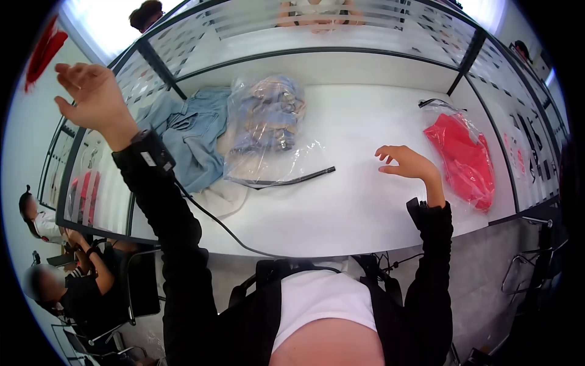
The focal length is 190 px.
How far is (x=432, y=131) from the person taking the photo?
0.40m

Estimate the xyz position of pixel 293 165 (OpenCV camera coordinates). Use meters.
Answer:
(0.014, -0.038, 0.447)

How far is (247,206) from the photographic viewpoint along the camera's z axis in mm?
430

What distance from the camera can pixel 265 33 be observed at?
0.59 metres

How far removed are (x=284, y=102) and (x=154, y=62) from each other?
0.43m

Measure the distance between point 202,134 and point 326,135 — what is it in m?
0.32

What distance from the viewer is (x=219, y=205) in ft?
1.42

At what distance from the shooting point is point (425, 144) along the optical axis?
16.18 inches

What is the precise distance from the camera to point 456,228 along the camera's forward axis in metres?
0.29

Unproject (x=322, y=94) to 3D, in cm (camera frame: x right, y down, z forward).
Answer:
(9.8, -24.8, 49.0)

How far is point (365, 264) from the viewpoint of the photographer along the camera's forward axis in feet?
1.75

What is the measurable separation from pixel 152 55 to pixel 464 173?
93.6 cm

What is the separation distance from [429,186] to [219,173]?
458 mm

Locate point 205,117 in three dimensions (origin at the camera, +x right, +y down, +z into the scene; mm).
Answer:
(-227, -176, 463)

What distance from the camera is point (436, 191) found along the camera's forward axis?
0.28 meters

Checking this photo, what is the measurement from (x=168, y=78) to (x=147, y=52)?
12.7 cm

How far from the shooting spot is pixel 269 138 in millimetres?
406
